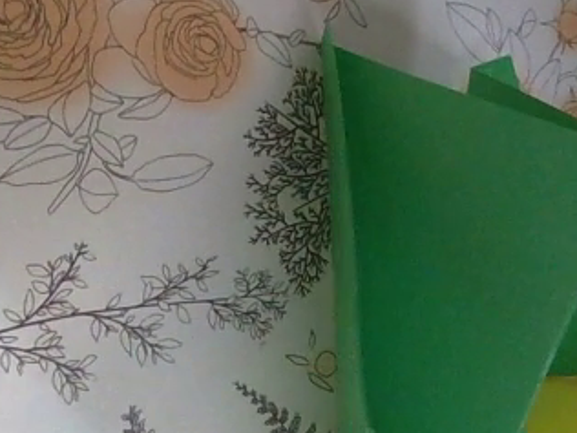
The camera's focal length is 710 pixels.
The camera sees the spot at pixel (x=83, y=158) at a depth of 15.6 cm.
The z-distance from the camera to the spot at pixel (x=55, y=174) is 15.3 cm.
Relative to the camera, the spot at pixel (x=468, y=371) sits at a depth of 15.1 cm.
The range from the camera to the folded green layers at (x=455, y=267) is 15.2 cm.
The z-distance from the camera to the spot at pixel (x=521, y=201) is 13.9 cm.
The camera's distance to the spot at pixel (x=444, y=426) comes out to 15.7 cm.
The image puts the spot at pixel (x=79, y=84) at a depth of 15.5 cm.
